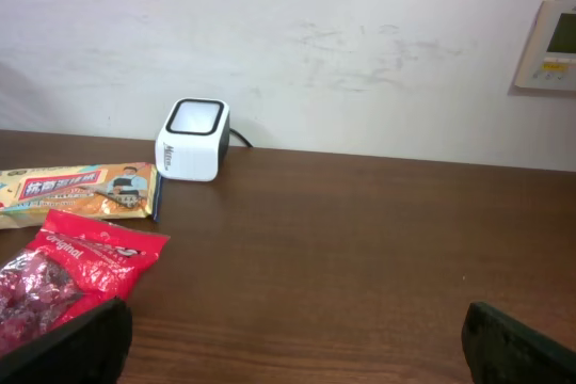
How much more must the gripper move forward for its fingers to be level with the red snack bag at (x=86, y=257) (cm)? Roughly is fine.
~16 cm
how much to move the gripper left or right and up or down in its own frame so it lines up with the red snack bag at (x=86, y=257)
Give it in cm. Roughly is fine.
17 cm to the left; 10 cm down
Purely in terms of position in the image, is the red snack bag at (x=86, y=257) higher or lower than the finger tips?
higher
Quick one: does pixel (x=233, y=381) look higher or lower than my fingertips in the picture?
lower
